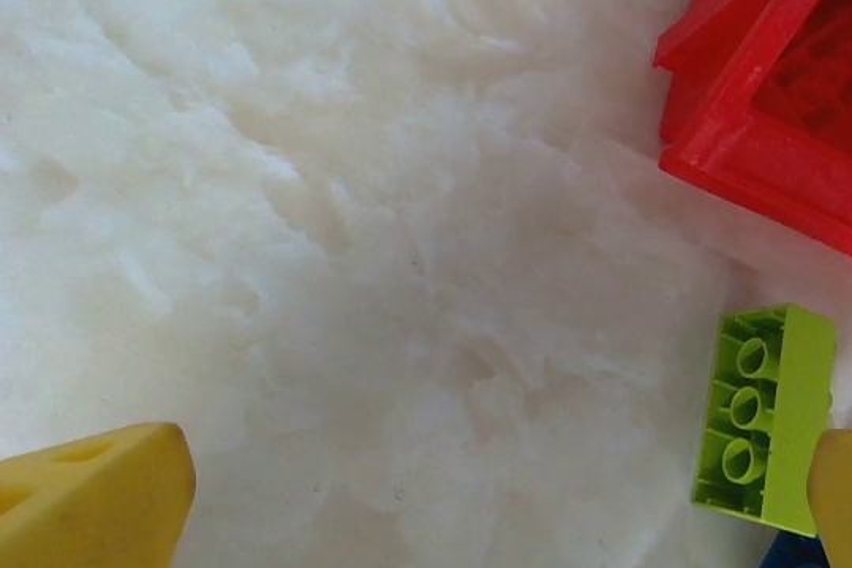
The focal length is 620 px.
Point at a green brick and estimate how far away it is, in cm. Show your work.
Position in the image: (761, 435)
Edges: (753, 519), (779, 307)
Size in the image = sqrt((779 - 753)^2 + (519 - 307)^2) = 214 px
Real size: about 6.3 cm
Distance = focal length * real size / size in the image = 620 * 6.3 / 214 = 18.3 cm
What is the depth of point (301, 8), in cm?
19.1
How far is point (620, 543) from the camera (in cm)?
18.4
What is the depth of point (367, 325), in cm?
17.5
